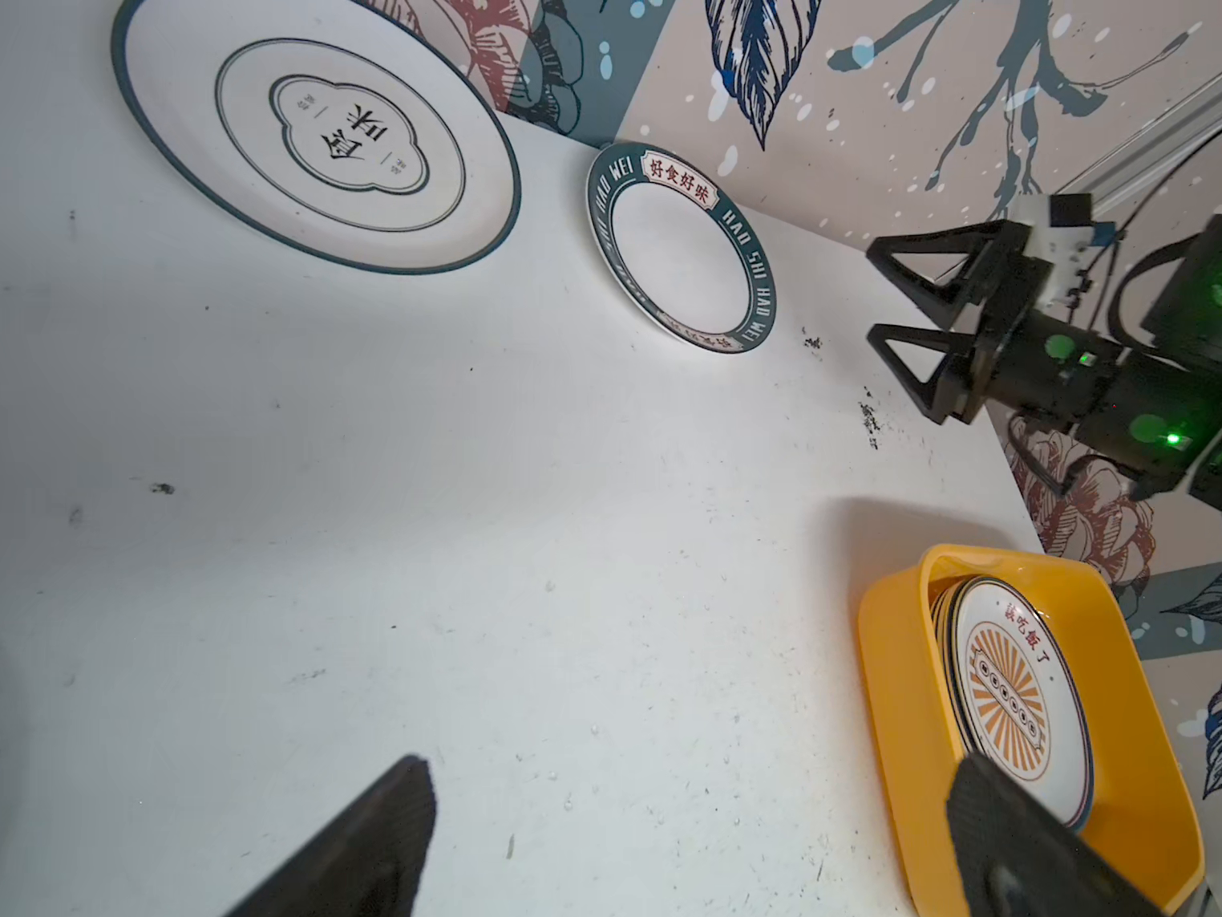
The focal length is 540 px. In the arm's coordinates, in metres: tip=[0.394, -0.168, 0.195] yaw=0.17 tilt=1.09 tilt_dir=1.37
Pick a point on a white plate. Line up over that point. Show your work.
White plate: at (305, 111)
Spot straight below the gripper: (433, 792)
Error right in the picture ≈ -0.132 m
Error up in the picture ≈ 0.298 m
Picture right, in the arm's axes = (cos(yaw), sin(yaw)) = (cos(0.17), sin(0.17)) = (0.986, 0.169)
Picture up, in the arm's axes = (-sin(yaw), cos(yaw)) = (-0.169, 0.986)
Move = error right × picture right + error up × picture up = -0.132 × (0.986, 0.169) + 0.298 × (-0.169, 0.986) = (-0.181, 0.272) m
Goal = tip + move = (0.394, -0.168) + (-0.181, 0.272) = (0.213, 0.104) m
Length of the move = √((-0.181)² + 0.272²) = 0.327 m
Lined up to begin with (within 0.02 m)? 0.327 ≥ 0.02, so no
